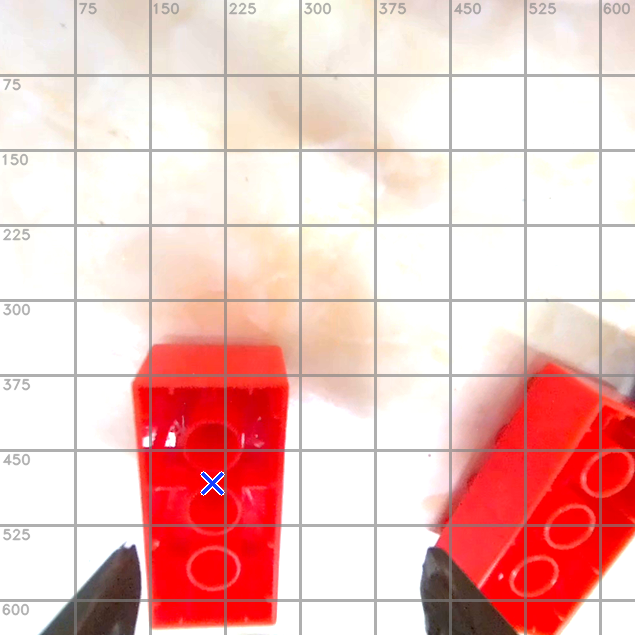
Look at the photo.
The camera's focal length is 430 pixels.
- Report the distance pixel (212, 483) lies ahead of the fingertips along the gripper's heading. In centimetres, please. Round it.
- About 1 centimeter
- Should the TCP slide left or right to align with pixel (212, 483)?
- Left
